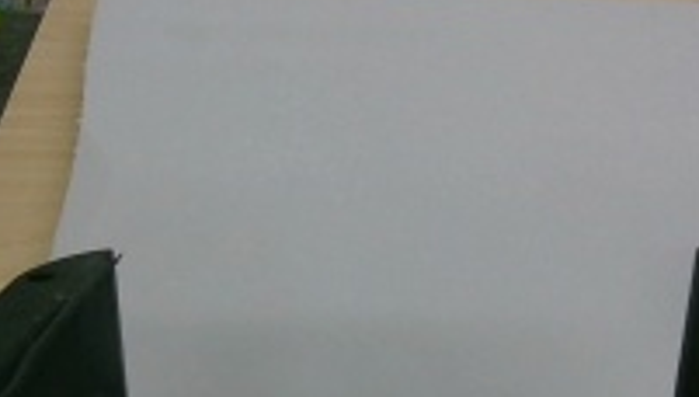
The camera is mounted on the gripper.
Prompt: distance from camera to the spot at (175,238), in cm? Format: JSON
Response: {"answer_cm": 22.7}

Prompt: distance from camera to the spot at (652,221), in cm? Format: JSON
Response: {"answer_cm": 25.0}

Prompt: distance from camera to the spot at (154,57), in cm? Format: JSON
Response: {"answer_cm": 29.9}

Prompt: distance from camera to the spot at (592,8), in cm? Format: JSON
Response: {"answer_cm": 36.1}

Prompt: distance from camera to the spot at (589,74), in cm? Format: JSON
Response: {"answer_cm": 31.5}

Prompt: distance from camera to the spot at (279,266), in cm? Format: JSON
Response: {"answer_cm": 22.1}

